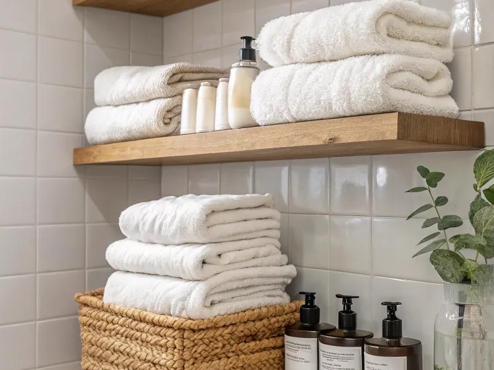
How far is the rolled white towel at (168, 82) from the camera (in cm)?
157.7
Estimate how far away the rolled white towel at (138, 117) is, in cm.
156.2
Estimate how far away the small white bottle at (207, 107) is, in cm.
144.6
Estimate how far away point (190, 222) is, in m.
1.38
